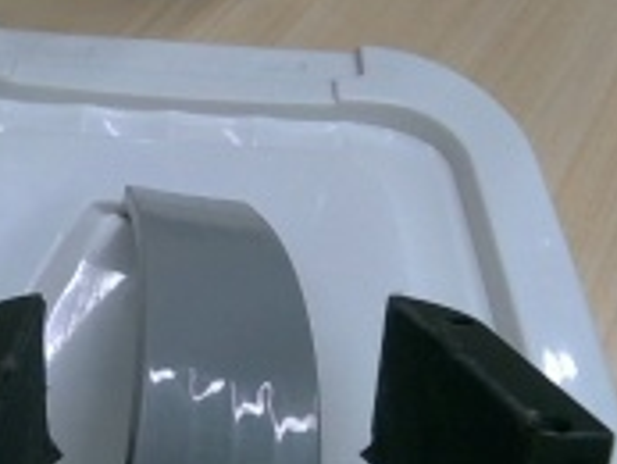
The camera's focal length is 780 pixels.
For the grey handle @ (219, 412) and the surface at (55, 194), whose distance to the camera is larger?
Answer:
The surface at (55, 194) is farther.
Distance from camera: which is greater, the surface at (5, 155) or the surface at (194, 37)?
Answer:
Probably the surface at (194, 37).
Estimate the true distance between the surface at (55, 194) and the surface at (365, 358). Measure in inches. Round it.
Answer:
Approximately 3 in.
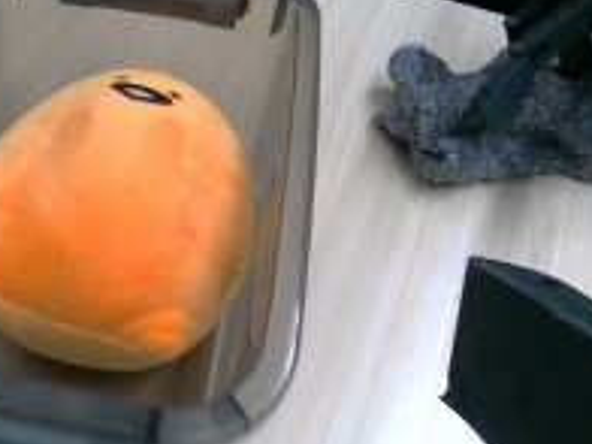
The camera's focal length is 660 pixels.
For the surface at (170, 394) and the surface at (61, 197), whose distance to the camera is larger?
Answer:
The surface at (170, 394) is farther.
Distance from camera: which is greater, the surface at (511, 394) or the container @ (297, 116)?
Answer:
Probably the container @ (297, 116).
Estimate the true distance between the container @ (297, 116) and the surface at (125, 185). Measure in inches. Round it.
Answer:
Approximately 3 in.
